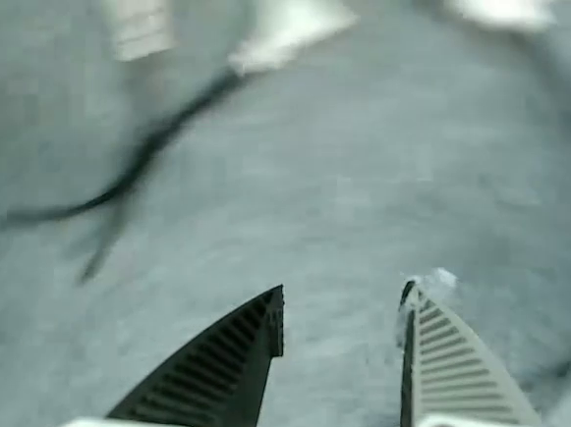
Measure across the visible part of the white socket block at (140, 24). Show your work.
True size ≈ 2.5 cm
Edges: (111, 31), (170, 19)
Size in the image = √((170 - 111)² + (31 - 19)²) = 60 px
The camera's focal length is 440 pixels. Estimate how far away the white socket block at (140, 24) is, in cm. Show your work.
Distance from the camera = focal length × true size / size in the image = 440 × 2.5 / 60 = 18.3 cm
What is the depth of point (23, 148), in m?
0.20
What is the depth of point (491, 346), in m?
0.22
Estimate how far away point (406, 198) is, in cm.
19.8
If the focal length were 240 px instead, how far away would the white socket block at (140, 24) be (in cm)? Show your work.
Distance from the camera = focal length × true size / size in the image = 240 × 2.5 / 60 = 10.0 cm
